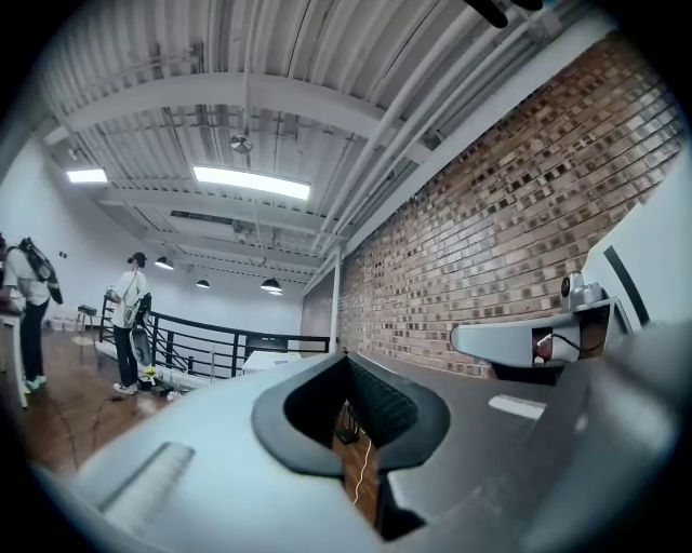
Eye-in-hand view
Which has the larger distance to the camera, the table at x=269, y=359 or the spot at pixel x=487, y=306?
table at x=269, y=359
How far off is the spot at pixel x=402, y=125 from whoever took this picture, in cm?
103.8
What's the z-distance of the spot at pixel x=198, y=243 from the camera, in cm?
342.6
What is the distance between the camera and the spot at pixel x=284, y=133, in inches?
53.4
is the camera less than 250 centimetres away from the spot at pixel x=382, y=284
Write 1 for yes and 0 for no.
1
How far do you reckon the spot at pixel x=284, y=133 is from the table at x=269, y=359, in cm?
246.4
